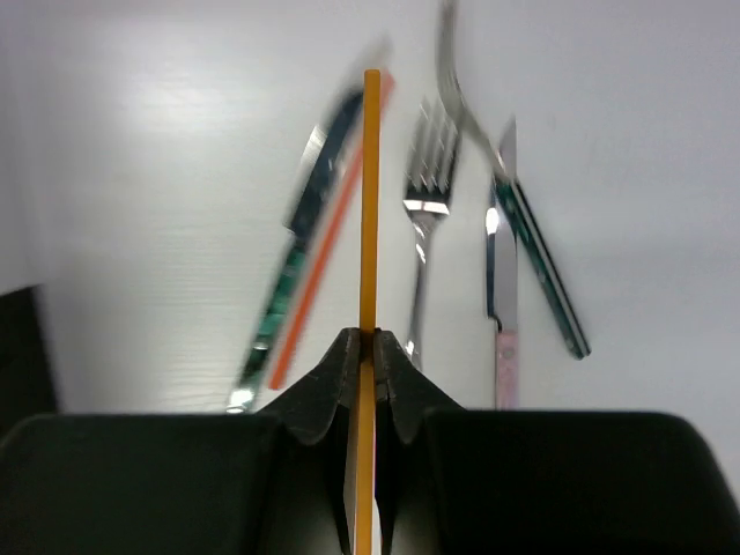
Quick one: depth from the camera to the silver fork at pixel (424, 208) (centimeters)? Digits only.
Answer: 25.4
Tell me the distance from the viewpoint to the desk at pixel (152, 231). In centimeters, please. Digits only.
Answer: 25.3
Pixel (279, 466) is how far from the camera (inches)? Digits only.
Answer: 1.8
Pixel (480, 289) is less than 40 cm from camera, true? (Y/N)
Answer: Y
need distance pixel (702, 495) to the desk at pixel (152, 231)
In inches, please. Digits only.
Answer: 10.5
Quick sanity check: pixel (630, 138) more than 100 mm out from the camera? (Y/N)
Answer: Y
